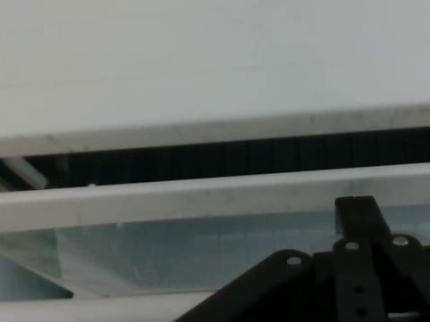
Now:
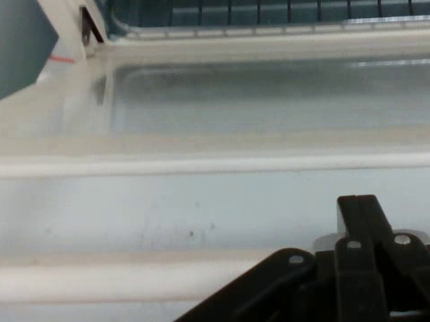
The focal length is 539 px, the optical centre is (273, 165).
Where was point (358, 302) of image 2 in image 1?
on the gripper
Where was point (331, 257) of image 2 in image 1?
on the gripper
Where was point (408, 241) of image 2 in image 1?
on the gripper
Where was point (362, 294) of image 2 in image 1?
on the gripper
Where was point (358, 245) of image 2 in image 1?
on the gripper
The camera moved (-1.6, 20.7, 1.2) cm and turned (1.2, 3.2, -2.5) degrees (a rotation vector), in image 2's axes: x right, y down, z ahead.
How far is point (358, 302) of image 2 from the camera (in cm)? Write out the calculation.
In image 1: it moves with the camera, so can't triangulate
Estimated depth ≈ 11.3 cm
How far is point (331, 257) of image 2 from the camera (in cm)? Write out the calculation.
In image 1: it moves with the camera, so can't triangulate
Estimated depth ≈ 14.8 cm
